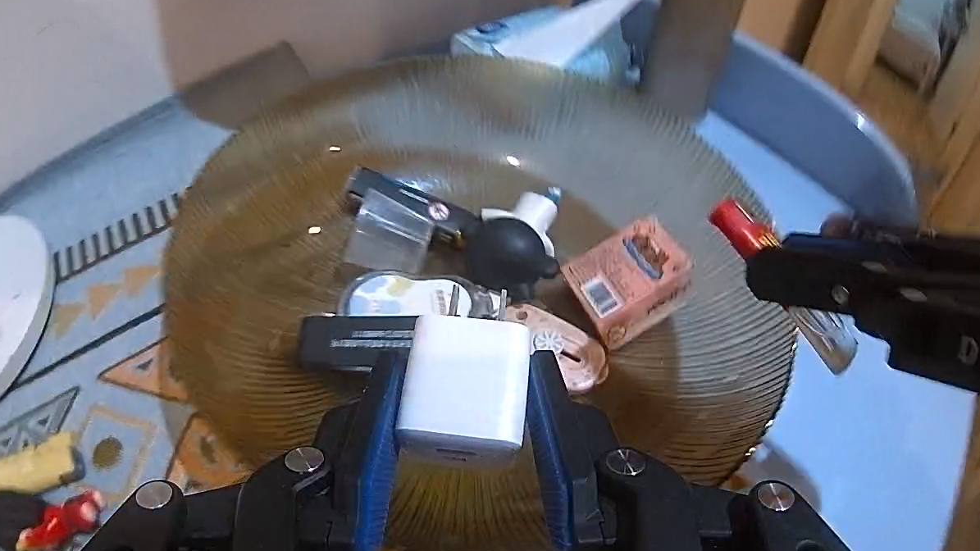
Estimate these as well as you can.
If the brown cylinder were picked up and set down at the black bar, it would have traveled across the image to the left.
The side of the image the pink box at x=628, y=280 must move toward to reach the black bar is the left.
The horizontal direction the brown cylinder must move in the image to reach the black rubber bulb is left.
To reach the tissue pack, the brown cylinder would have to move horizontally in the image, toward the left.
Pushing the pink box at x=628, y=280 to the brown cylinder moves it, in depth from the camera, farther
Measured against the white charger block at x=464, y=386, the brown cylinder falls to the right in the image.
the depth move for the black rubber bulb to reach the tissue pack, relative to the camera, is farther
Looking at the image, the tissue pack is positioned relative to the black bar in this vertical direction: up.
